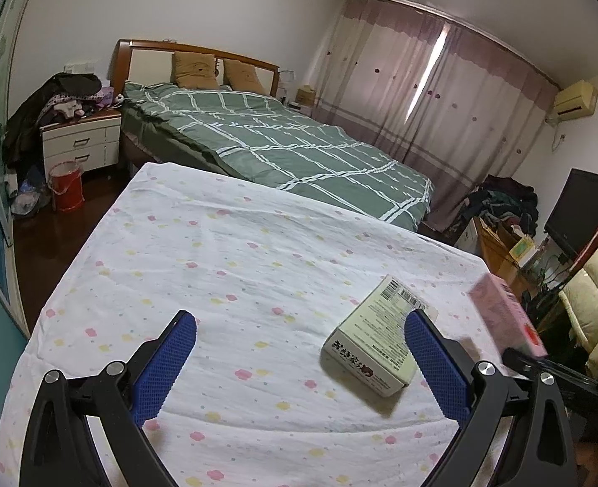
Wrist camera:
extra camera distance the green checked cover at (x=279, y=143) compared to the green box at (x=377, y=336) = 1148 millimeters
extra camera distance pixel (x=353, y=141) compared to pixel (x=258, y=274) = 1883 millimeters
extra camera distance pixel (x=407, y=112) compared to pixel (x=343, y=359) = 2412 millimeters
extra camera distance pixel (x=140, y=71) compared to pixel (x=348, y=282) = 1099 millimeters
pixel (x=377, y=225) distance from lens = 383 millimeters
